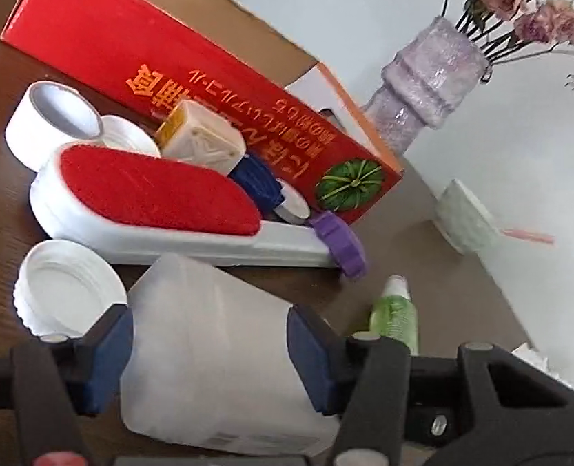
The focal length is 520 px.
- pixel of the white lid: <64, 288>
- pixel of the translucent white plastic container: <216, 350>
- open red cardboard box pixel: <105, 33>
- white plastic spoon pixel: Not in frame
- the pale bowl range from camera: 71 centimeters
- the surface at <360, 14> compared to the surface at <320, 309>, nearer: The surface at <320, 309>
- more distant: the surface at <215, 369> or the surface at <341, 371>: The surface at <215, 369>
